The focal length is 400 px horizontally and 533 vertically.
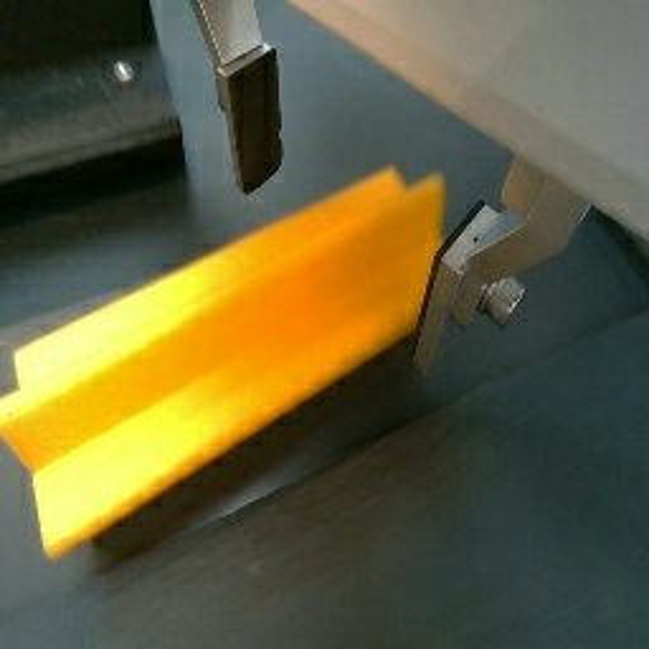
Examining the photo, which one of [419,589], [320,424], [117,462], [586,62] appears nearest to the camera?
[586,62]

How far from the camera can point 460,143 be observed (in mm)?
233

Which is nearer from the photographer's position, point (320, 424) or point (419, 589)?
point (419, 589)

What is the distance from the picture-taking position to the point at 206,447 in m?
0.124

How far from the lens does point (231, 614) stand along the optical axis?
0.345 ft

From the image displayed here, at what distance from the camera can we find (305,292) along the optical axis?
0.133 metres

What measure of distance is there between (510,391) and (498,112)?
0.111 metres

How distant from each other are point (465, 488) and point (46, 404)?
0.123m

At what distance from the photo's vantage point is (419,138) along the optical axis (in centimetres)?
23.3

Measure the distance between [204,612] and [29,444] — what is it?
6.1 centimetres

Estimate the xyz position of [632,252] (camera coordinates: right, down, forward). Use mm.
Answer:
(163, -28, 203)

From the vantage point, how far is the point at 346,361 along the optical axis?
0.455 ft

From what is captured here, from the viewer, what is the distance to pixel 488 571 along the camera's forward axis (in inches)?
3.82

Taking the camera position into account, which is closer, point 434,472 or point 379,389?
point 434,472

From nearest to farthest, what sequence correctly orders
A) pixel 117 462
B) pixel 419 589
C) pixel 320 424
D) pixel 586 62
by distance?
pixel 586 62
pixel 419 589
pixel 117 462
pixel 320 424

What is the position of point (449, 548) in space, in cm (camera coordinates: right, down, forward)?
(3.6, 4.5, 10.5)

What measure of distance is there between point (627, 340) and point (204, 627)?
0.180 m

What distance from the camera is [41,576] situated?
13.5 centimetres

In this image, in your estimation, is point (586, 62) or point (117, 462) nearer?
point (586, 62)

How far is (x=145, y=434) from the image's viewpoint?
0.121m

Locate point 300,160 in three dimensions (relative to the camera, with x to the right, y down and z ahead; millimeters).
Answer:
(-9, -68, 220)

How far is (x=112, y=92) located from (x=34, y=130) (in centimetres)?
4.3

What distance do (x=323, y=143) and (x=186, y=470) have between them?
0.159m
